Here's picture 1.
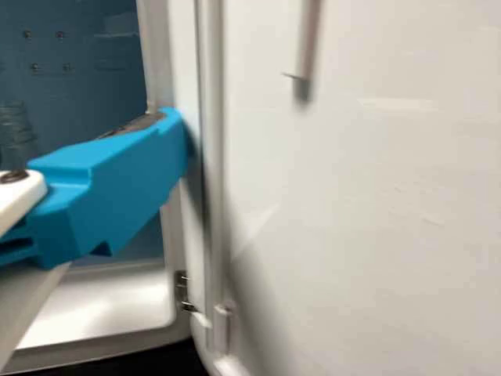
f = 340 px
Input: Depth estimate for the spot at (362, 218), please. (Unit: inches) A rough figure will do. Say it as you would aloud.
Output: four inches
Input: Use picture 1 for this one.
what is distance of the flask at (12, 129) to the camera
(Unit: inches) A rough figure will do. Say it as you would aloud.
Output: twelve inches
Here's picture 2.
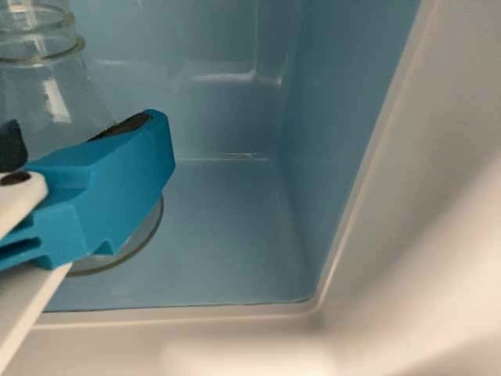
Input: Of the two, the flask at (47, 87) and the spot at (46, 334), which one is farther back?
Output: the spot at (46, 334)
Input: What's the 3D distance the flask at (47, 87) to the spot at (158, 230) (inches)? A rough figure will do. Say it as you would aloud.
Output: four inches
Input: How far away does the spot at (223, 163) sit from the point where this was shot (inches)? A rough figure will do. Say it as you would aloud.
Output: ten inches
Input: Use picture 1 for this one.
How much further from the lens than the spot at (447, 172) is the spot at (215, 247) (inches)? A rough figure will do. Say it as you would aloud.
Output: four inches
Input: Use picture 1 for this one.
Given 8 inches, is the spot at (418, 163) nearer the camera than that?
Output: yes
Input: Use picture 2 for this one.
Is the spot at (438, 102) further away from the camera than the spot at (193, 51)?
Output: no
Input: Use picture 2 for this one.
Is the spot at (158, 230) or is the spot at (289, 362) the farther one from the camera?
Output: the spot at (158, 230)
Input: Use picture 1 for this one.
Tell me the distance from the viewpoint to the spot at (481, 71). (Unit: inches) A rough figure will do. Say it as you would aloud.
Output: three inches
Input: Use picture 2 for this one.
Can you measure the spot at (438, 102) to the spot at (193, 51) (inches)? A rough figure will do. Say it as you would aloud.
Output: six inches
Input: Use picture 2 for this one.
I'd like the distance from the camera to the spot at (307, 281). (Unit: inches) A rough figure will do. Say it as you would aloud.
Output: seven inches
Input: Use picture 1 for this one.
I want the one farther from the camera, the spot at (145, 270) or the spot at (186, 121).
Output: the spot at (145, 270)
